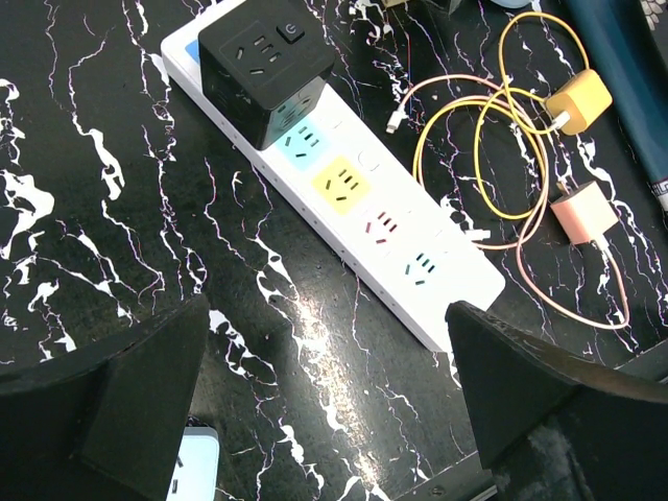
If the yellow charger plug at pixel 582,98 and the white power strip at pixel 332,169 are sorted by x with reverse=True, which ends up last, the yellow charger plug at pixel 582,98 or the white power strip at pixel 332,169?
The white power strip.
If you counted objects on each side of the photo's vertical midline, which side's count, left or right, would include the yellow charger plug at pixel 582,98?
Right.
